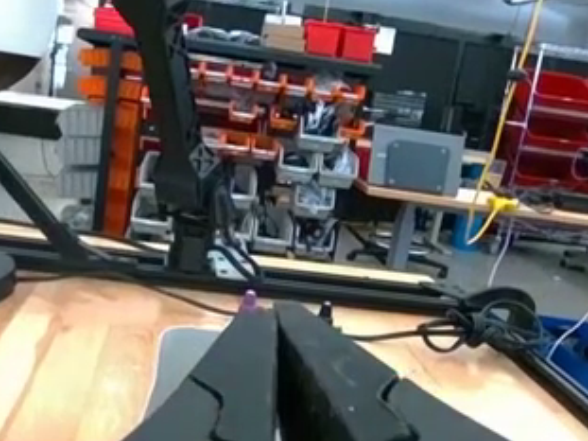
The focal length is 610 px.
(1) For point (524, 411) and point (233, 76), whose distance to the camera is larger?
Solution: Point (233, 76).
(2) Say whether point (276, 108) sits closer to the lens than point (505, 394) does. Yes or no?
Solution: No.
(3) Is point (191, 430) or point (312, 205) the nearer one?
Solution: Point (191, 430).
(4) what depth is point (74, 188) at
Solution: 8.7 feet.
(5) what's the real distance point (312, 205) to point (505, 394)
Solution: 5.4 feet.
